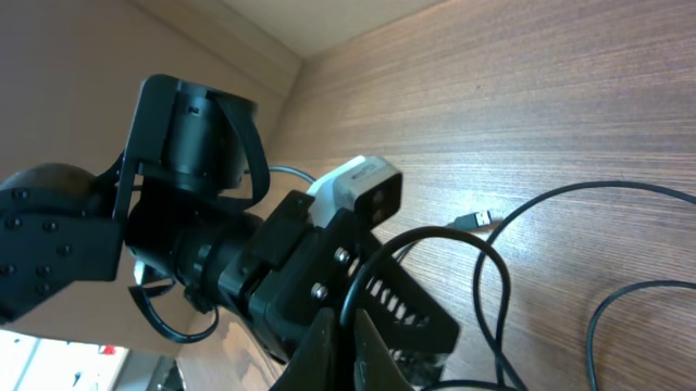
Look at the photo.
The distance from the camera to point (59,143) is 0.666 meters.
The distance from the camera to point (178,118) is 0.199 meters.
The distance from the camera to point (549,63) is 0.336 meters.
The distance from the camera to point (218,42) is 0.780 meters.
The distance from the camera to point (122,89) is 0.704 meters.
The distance from the camera to point (48,229) is 0.174 meters.
Looking through the camera, point (326,322) is about 0.081 meters away.
